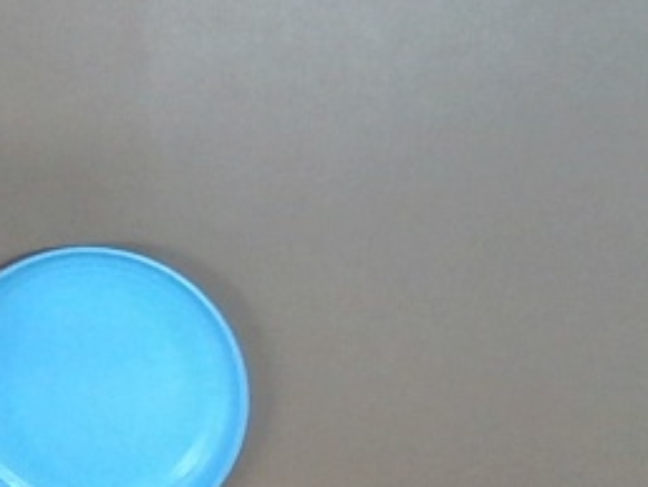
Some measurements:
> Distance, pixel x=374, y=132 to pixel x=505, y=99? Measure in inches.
3.3 in
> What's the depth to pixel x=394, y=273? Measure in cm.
64.6 cm
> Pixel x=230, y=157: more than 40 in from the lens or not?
No
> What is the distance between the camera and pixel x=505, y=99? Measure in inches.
25.1 in
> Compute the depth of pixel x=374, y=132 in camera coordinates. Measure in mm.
627 mm
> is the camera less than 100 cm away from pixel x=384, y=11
Yes
